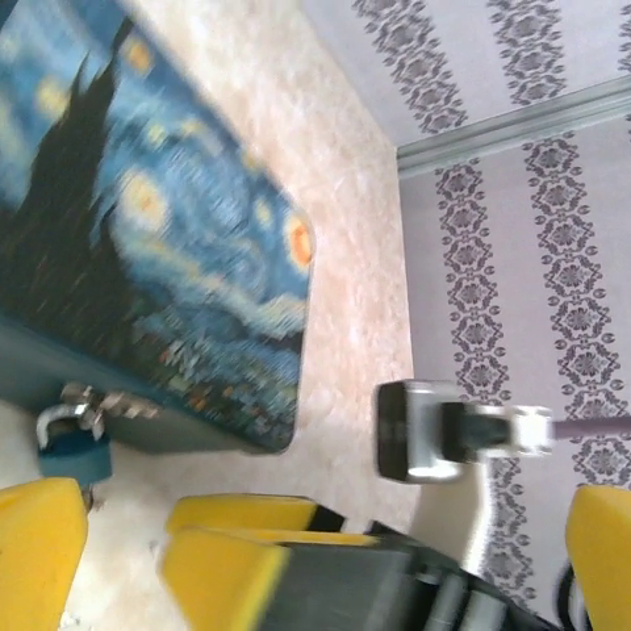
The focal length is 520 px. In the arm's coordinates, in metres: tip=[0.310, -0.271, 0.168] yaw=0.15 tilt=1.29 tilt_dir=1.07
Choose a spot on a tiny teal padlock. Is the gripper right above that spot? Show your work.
Tiny teal padlock: at (79, 455)
Going straight down, the gripper lands at: (32, 514)
Offset right in the picture ~ 0.049 m
Offset up in the picture ~ 0.024 m
Picture right, in the arm's axes = (cos(yaw), sin(yaw)) = (cos(0.15), sin(0.15)) = (0.989, 0.149)
Picture up, in the arm's axes = (-sin(yaw), cos(yaw)) = (-0.149, 0.989)
Move = offset right * picture right + offset up * picture up = 0.049 * (0.989, 0.149) + 0.024 * (-0.149, 0.989) = (0.045, 0.031) m
Goal = tip + move = (0.310, -0.271) + (0.045, 0.031) = (0.355, -0.240) m
Length of the move = sqrt(0.045**2 + 0.031**2) = 0.055 m
Lined up (within 0.02 m)? 0.055 >= 0.02, so no
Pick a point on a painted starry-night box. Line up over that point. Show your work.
Painted starry-night box: at (108, 225)
Going straight down, the gripper lands at: (32, 514)
Offset right in the picture ~ 0.003 m
Offset up in the picture ~ 0.085 m
Picture right, in the arm's axes = (cos(yaw), sin(yaw)) = (cos(0.15), sin(0.15)) = (0.989, 0.149)
Picture up, in the arm's axes = (-sin(yaw), cos(yaw)) = (-0.149, 0.989)
Move = offset right * picture right + offset up * picture up = 0.003 * (0.989, 0.149) + 0.085 * (-0.149, 0.989) = (-0.010, 0.085) m
Goal = tip + move = (0.310, -0.271) + (-0.010, 0.085) = (0.300, -0.186) m
Length of the move = sqrt((-0.010)**2 + 0.085**2) = 0.086 m
Lined up already (within 0.02 m)? 0.086 >= 0.02, so no
